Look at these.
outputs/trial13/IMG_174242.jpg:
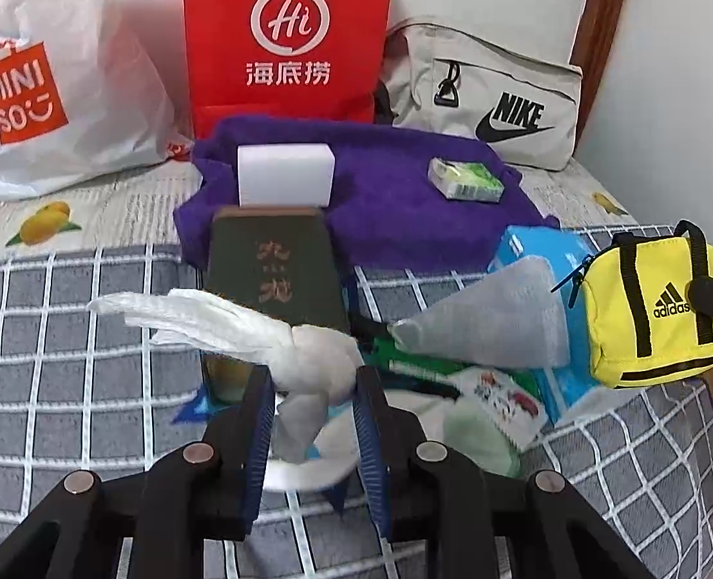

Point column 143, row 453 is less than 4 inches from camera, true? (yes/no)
no
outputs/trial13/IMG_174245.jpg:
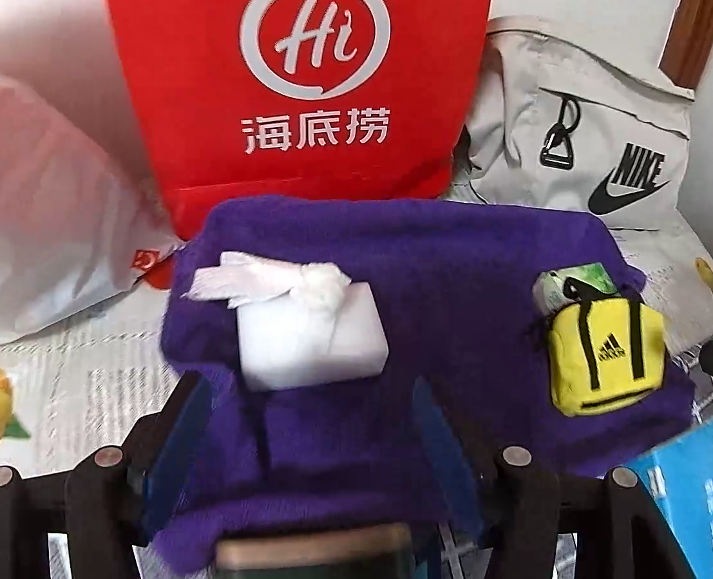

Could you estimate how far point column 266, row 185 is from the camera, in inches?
approximately 10.5 inches
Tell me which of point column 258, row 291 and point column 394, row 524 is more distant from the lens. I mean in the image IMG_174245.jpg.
point column 258, row 291
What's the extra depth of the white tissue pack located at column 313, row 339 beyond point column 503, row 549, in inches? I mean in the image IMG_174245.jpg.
approximately 6.2 inches
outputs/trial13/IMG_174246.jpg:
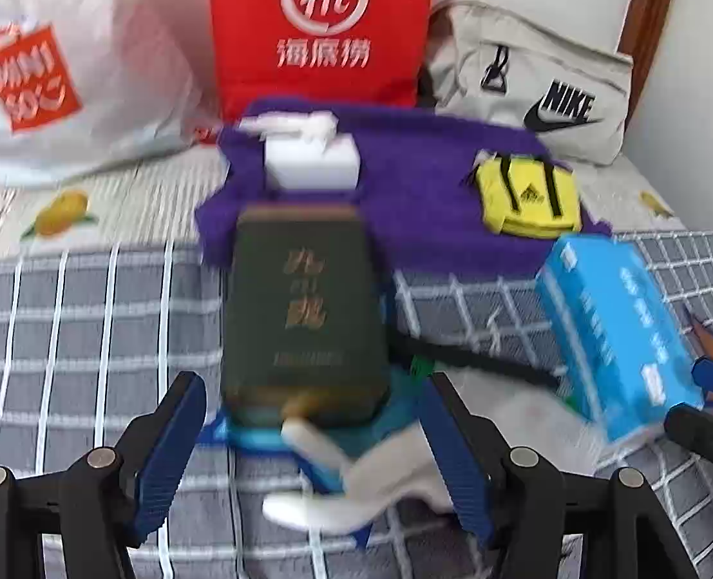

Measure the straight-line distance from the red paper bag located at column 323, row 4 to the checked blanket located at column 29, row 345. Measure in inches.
approximately 15.5 inches
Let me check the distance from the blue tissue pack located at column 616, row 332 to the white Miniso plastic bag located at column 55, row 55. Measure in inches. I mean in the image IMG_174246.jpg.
approximately 18.0 inches
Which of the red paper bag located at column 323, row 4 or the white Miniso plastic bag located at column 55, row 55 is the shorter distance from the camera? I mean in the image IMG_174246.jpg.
the white Miniso plastic bag
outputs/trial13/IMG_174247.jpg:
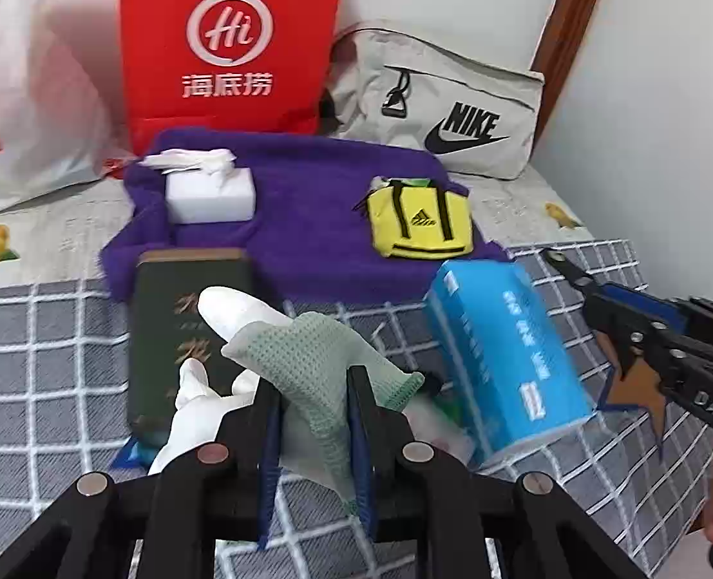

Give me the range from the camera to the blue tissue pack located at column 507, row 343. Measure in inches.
approximately 10.8 inches
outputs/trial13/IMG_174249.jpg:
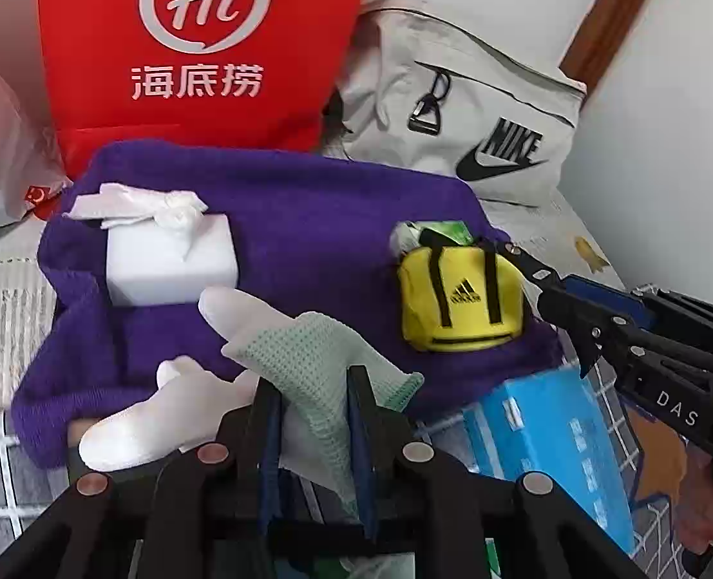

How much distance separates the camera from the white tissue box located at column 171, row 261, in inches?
approximately 8.4 inches
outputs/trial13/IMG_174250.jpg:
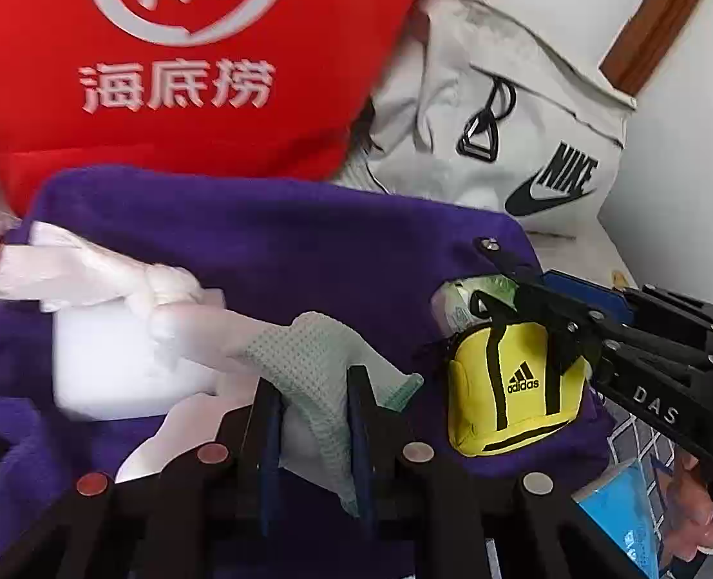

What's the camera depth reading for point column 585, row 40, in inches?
approximately 16.1 inches
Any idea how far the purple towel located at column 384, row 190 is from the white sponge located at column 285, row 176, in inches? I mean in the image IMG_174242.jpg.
approximately 5.0 inches
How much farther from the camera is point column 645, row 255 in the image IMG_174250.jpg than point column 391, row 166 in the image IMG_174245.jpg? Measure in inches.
9.7 inches
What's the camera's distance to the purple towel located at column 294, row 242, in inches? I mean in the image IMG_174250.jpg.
approximately 9.4 inches
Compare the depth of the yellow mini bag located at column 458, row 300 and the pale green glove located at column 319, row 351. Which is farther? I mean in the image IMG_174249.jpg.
the yellow mini bag
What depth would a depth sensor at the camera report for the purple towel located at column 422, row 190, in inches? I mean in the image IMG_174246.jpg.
approximately 14.2 inches
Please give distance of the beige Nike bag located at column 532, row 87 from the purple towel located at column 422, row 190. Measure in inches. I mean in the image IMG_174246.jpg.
approximately 8.6 inches
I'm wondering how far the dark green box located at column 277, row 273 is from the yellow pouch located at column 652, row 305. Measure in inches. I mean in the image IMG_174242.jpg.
approximately 8.4 inches
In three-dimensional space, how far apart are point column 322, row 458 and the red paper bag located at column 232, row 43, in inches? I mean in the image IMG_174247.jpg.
approximately 15.5 inches
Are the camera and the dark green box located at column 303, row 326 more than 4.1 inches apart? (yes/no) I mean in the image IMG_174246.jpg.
yes
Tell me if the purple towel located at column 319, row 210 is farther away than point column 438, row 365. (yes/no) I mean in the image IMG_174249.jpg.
yes
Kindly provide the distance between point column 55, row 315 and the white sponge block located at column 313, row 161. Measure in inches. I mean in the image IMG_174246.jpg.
approximately 9.4 inches
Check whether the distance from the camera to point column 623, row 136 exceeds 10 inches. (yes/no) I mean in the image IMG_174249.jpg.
yes
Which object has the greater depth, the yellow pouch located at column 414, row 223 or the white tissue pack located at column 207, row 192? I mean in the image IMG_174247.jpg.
the yellow pouch
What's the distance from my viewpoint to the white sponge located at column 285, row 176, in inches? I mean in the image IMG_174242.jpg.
approximately 12.5 inches
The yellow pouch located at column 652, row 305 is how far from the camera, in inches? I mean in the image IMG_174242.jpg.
approximately 6.6 inches
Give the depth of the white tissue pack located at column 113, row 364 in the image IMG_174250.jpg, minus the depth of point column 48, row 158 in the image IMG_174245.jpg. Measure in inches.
-1.0 inches
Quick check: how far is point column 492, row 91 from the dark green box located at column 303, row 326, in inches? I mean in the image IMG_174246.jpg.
approximately 15.0 inches
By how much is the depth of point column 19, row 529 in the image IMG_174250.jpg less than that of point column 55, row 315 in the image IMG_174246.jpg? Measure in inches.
5.4 inches
